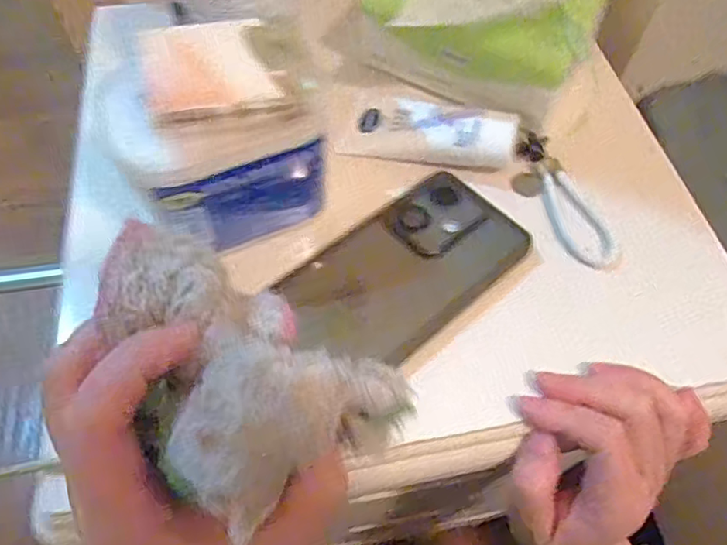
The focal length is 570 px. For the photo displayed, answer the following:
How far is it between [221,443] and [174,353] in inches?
1.27

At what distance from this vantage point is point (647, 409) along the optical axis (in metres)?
0.27

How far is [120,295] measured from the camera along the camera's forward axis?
18.4cm

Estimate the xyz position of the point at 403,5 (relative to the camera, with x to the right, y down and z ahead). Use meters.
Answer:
(0.026, -0.174, 0.371)

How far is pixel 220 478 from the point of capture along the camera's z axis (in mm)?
170

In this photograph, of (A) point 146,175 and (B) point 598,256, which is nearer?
(A) point 146,175

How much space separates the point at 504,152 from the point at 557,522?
21.2cm

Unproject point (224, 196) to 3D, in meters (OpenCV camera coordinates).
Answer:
(-0.071, -0.039, 0.296)

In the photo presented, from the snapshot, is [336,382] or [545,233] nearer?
[336,382]

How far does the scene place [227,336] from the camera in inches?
7.23

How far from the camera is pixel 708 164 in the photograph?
529 millimetres

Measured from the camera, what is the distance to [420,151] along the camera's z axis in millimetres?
360

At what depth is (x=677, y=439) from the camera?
0.28 meters

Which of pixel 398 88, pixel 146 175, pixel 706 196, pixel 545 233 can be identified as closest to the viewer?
pixel 146 175

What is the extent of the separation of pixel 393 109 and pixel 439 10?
6.8 cm

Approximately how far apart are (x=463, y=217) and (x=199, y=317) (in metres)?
0.19

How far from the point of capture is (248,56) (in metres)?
0.26

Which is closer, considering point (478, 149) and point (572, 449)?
point (572, 449)

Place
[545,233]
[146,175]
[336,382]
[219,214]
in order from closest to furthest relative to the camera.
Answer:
[336,382] → [146,175] → [219,214] → [545,233]

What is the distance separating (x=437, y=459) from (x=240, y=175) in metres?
0.17

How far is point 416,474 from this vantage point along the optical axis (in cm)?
28.3

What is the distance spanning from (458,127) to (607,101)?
0.440ft

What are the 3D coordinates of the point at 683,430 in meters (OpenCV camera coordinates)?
(0.161, 0.080, 0.279)
